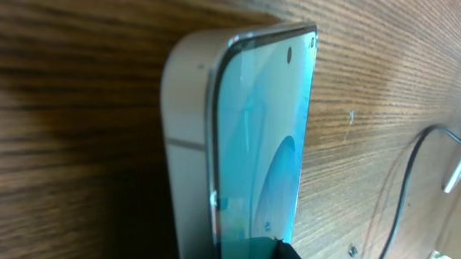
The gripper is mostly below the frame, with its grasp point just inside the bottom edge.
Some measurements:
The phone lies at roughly 5 centimetres from the camera.
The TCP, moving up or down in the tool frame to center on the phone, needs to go 6 centimetres up.
